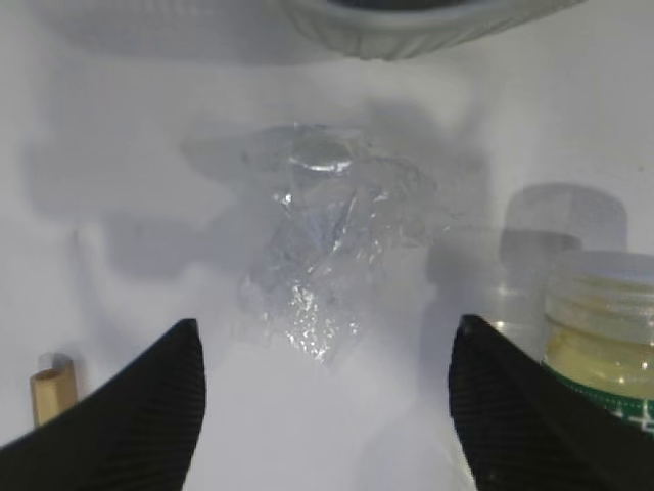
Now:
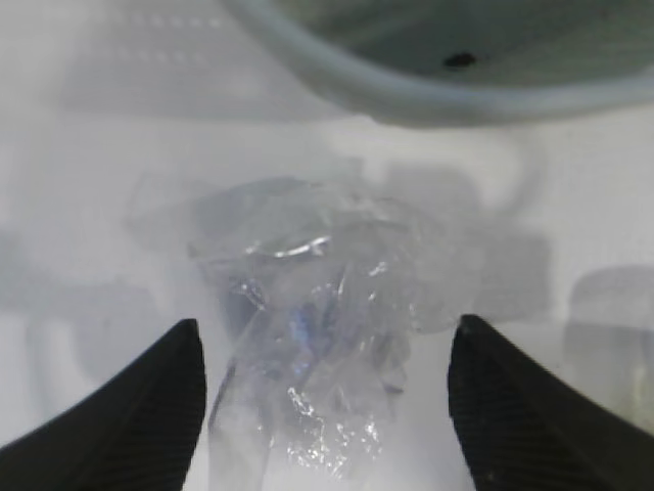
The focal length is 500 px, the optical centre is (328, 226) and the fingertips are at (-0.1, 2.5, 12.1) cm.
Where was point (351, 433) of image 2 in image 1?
[336, 328]
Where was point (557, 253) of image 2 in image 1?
[496, 171]
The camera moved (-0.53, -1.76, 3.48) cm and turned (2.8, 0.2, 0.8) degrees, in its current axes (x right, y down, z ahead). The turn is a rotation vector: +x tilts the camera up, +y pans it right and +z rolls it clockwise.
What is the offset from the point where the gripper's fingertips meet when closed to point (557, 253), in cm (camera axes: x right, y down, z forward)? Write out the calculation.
Match in image 1: (496, 171)
Lens distortion: small
With the camera's turn undone = (496, 171) rotated by (-2.8, -0.2, -0.8) degrees = (493, 193)
Parallax in x = 493 - 557 = -64 px
Pixels from centre = 493 - 328 = 165 px
Depth = (focal length * move right - pixels from centre * move ahead) / parallax = (500 * (-0.53) - 165 * 3.48) / (-64) = (-265 - 574.2) / (-64) = -839.2 / (-64) = 13.1 cm
Right of the camera = (x - centre x) * depth / focal length = (557 - 328) * 13.1 / 500 = 6.0 cm
Down from the camera = (y - centre y) * depth / focal length = (253 - 226) * 13.1 / 500 = 0.7 cm
From the fingertips = (right, down, depth) - fingertips = (6.0, 0.7, 13.1) - (-0.1, 2.5, 12.1) = (6.1, -1.8, 1.0) cm
Between the fingers? no
